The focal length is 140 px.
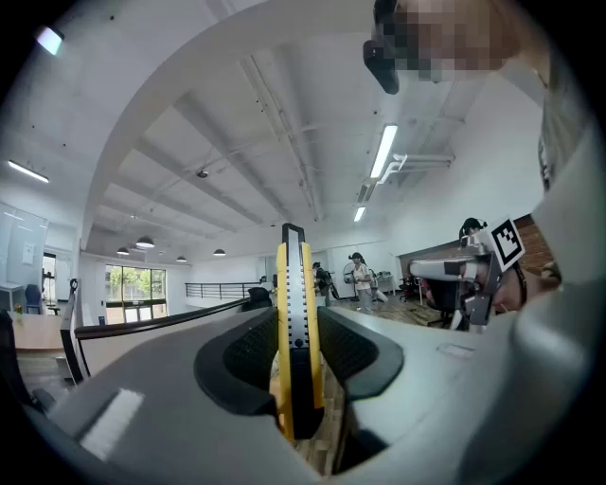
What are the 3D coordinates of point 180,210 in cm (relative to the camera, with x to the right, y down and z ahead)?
(-406.1, -99.9, 394.9)

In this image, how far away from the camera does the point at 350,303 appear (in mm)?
4747

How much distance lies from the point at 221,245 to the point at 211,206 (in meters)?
2.37

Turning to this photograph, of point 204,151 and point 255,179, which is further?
point 255,179

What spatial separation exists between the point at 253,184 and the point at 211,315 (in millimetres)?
3202

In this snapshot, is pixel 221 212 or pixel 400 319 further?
pixel 221 212

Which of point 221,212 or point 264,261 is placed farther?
point 264,261

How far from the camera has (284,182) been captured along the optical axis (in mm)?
3756

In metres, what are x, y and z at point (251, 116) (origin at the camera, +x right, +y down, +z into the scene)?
(-0.782, -1.987, 1.787)

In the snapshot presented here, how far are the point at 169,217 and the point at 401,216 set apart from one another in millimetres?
8728

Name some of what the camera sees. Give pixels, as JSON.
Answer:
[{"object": "knife", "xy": [294, 326]}]

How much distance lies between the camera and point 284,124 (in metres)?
1.75

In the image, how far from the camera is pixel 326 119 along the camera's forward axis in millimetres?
1904

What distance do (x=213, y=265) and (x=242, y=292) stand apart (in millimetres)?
1904

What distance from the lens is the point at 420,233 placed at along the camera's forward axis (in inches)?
140.80

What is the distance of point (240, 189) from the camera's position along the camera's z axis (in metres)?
3.96

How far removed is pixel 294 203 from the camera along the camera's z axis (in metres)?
5.00

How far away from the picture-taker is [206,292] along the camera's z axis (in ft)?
18.02
